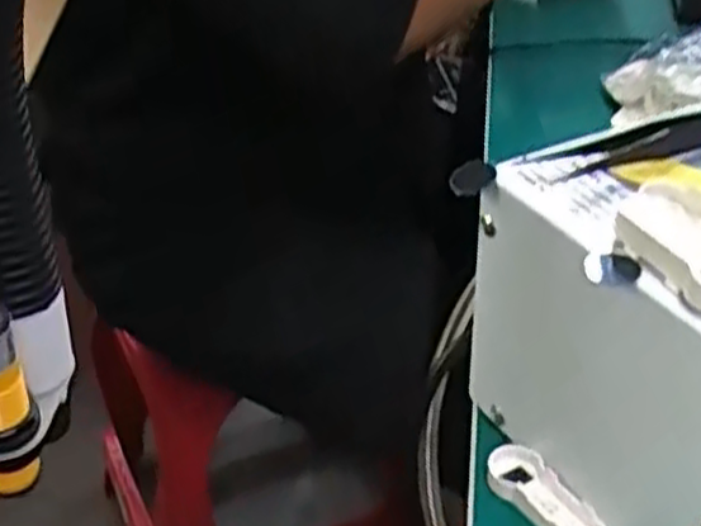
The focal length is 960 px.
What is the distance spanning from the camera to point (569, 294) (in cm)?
31.4

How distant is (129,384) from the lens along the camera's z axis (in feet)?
4.07

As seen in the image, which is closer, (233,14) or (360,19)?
(233,14)

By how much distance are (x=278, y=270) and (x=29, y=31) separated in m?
0.70

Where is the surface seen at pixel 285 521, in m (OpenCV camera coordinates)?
(-0.093, 0.372, 1.372)

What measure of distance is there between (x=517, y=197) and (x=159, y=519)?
0.87 meters

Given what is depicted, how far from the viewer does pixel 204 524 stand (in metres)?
1.07

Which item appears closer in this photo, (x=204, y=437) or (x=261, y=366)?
(x=204, y=437)

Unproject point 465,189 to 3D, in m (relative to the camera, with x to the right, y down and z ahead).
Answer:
(0.039, -0.025, 0.327)

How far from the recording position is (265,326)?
1.27 metres

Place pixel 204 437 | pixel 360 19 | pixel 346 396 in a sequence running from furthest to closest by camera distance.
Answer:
pixel 346 396
pixel 204 437
pixel 360 19

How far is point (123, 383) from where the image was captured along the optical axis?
1.24 meters

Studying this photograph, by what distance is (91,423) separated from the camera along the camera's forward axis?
1314 mm

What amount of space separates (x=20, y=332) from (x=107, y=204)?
0.69 metres

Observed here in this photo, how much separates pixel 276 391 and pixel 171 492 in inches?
13.11

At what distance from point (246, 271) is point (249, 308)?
7.0cm

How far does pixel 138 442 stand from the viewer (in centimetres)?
134.8

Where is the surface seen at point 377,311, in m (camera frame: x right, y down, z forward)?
(0.037, 0.068, 1.362)

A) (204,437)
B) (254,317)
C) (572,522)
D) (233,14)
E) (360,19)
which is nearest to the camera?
(572,522)

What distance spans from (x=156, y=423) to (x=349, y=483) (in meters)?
0.47

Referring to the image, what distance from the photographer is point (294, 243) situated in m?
1.17

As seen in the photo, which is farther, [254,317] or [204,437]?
[254,317]

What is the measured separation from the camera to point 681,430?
0.903 ft
